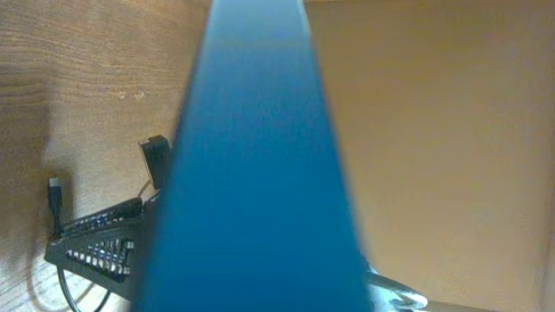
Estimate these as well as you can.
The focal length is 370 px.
Prompt: Camera-to-spot at (390, 153) range? [centimeters] Leave out the unit.
Response: 98.9

Prompt: Estimate the distance between the camera and the spot at (31, 65). [centimeters] Leave out the unit.
Response: 28.2

Prompt: Need the closer of the spot at (48, 212) and the spot at (125, 42) to the camera.
Response: spot at (48, 212)

Prompt: Report the depth value at the spot at (448, 260). [centimeters] Leave out the unit.
Response: 100.0

Prompt: Tell me if the spot at (401, 198) is nearer to the camera than 77cm. Return a boolean.
Response: false

Prompt: Judging from the image, how far is the spot at (31, 65) from the spot at (390, 153)? [centimeters] Leave out the unit.
Response: 86.3

Prompt: Distance of the spot at (89, 252) from the lens? [centimeters] Leave out the unit.
Response: 29.3

